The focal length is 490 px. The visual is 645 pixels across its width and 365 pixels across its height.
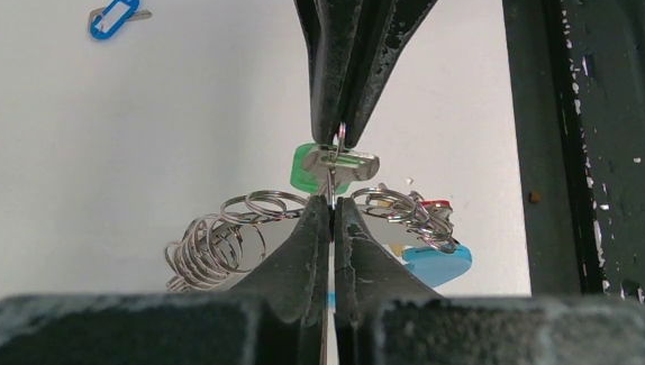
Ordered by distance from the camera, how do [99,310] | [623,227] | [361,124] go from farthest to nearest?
[623,227] > [361,124] > [99,310]

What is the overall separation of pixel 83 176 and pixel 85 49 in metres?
0.109

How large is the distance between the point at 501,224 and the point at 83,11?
36.5 centimetres

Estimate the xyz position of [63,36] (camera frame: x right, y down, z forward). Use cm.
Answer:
(-21.0, -11.9, 39.3)

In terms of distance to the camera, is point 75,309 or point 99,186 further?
point 99,186

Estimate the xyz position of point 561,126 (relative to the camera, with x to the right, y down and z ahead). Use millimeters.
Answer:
(163, -38, 321)

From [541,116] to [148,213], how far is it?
0.276m

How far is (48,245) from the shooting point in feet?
1.108

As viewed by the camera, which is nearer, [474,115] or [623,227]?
[623,227]

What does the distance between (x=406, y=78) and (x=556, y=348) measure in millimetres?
321

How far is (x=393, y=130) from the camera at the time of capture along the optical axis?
0.328m

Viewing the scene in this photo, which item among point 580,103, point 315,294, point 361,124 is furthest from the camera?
point 580,103

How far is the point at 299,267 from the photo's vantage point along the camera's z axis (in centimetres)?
9.2

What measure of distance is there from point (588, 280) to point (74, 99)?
0.378m

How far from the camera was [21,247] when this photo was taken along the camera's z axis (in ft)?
1.116

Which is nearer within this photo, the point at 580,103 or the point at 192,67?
the point at 580,103

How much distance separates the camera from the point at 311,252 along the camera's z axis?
0.328ft

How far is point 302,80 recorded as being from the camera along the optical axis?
0.349m

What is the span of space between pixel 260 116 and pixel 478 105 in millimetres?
152

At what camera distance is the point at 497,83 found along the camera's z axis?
327 millimetres

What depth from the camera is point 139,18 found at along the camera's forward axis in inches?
15.22

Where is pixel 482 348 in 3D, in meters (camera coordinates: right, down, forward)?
(0.010, 0.011, 0.032)

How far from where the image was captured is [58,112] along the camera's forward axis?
0.370m
